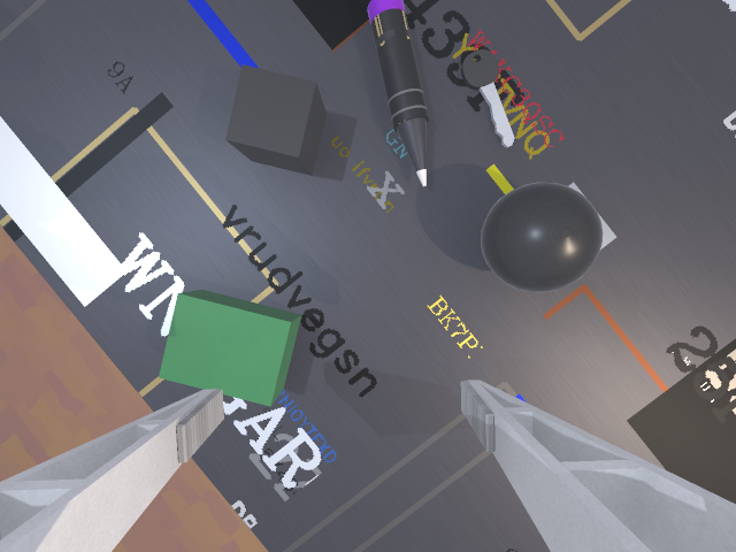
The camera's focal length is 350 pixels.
Depth reading at the key near (485, 84) in cm?
about 18.4 cm
How far do you reckon the cube near (277, 120) is from the surface at (574, 304) in cm?
about 17.6 cm
Does the camera see the marker near (400, 78) from a shorter distance than the ball near (542, 237)? (Y/N)
N
Please tell me the depth of the cube near (277, 120) as seen from the camera. Report lengths in cm.
about 15.7 cm
